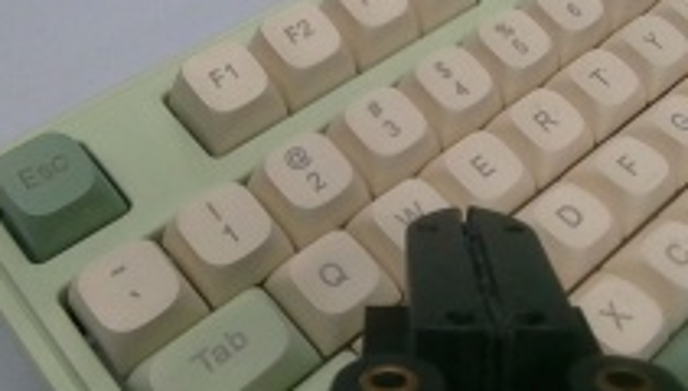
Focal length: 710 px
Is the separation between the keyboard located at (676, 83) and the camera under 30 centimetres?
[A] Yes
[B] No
A
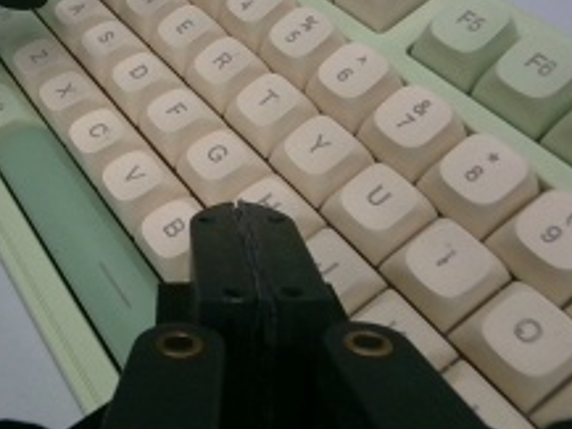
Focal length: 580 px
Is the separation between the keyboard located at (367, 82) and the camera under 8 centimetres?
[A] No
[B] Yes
A
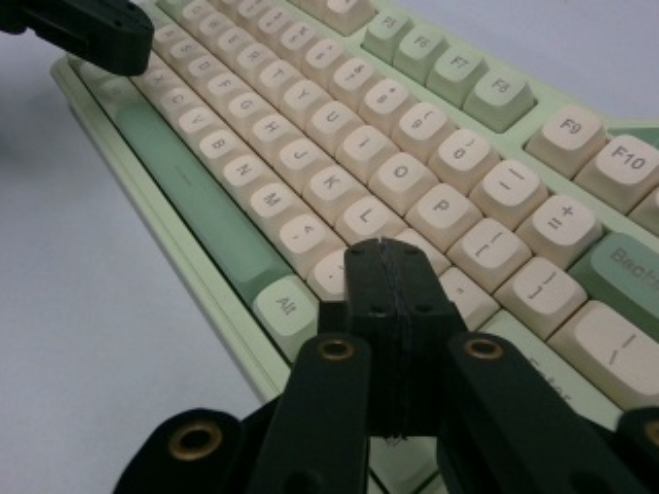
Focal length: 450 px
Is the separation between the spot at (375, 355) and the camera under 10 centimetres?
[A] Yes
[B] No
A
